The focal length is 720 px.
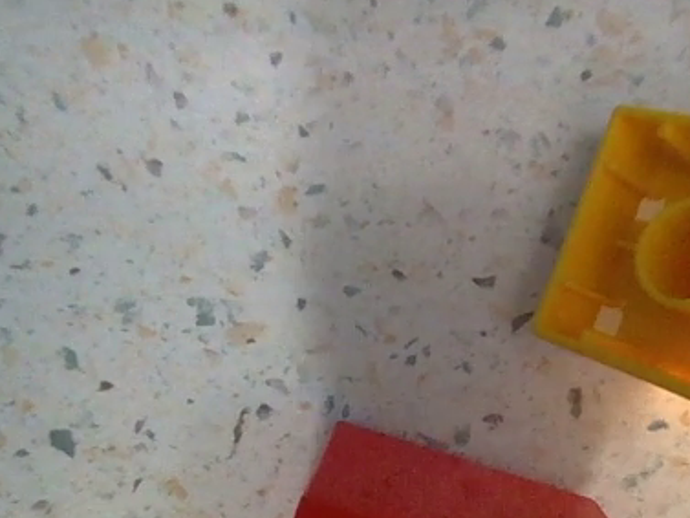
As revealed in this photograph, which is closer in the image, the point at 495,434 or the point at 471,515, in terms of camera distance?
the point at 471,515

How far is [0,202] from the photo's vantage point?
0.343 ft

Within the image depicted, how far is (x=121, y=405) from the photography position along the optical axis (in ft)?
0.339

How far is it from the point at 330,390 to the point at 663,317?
1.82 inches

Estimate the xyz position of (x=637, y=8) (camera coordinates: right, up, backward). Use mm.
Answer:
(41, 35, -97)

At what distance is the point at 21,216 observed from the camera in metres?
0.104

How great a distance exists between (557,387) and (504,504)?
22 millimetres

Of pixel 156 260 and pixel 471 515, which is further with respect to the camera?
pixel 156 260

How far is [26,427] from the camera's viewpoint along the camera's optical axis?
10.4cm

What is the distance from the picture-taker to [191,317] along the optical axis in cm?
10.3

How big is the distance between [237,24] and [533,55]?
0.133ft

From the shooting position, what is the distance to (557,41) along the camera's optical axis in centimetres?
9.8

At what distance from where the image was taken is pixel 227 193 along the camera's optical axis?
0.335 ft

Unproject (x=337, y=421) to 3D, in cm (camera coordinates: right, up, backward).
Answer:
(-0.1, -2.3, -9.9)

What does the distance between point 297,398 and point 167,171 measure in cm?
3.6

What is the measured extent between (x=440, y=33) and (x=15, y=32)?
5.7 centimetres

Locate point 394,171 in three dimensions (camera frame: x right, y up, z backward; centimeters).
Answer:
(0.7, 1.2, -10.0)

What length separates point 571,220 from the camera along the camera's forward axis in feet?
0.322

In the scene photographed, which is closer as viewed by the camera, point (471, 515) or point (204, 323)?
point (471, 515)

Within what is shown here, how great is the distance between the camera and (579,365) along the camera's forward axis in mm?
98

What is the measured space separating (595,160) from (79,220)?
70 millimetres
